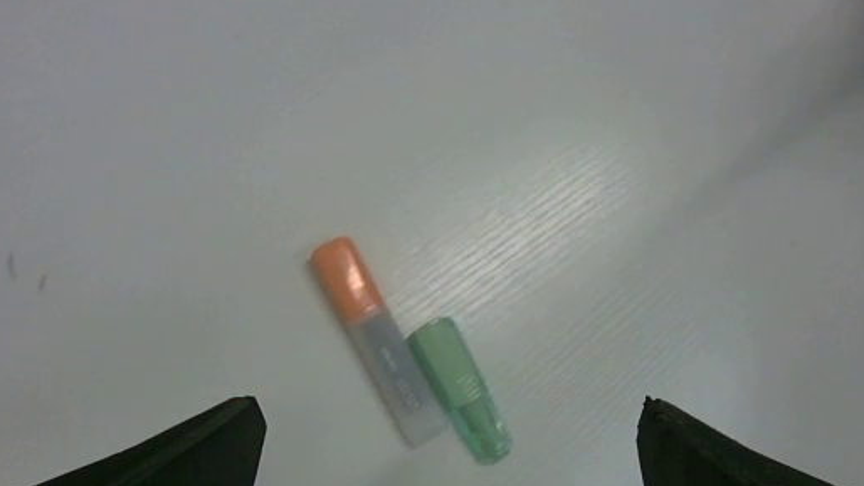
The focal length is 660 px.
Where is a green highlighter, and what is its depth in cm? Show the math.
Pixel: (442, 355)
Opposite edges: (427, 324), (496, 462)
Size in the image = sqrt((496 - 427)^2 + (462 - 324)^2) = 154 px
Real size ≈ 8.5 cm
Depth = focal length * real size / size in the image = 660 * 8.5 / 154 = 36.4 cm
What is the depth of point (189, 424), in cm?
12.4
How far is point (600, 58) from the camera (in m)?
0.398
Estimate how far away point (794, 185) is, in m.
0.418
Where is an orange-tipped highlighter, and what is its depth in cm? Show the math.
Pixel: (338, 264)
Opposite edges: (326, 242), (430, 438)
Size in the image = sqrt((430 - 326)^2 + (438 - 242)^2) = 222 px
Real size ≈ 11.8 cm
Depth = focal length * real size / size in the image = 660 * 11.8 / 222 = 35.1 cm
